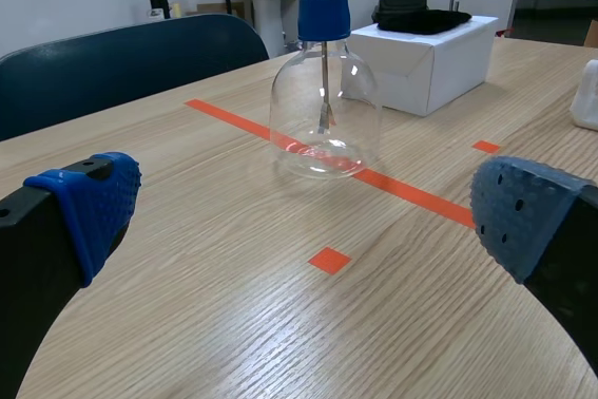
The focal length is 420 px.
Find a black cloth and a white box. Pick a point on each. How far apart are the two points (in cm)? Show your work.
Black cloth: pixel (426, 21), depth ~ 46.9 cm
White box: pixel (422, 72), depth ~ 42.4 cm
Difference across the image ~ 7.3 cm
Depth difference = 46.9 - 42.4 = 4.5 cm
Distance = sqrt(difference across the image**2 + depth difference**2) = sqrt(7.3**2 + 4.5**2) = 8.6 cm
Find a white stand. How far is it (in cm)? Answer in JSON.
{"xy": [267, 8], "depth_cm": 232.2}
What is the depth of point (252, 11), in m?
2.423
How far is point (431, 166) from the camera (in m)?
0.354
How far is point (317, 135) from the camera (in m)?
0.322
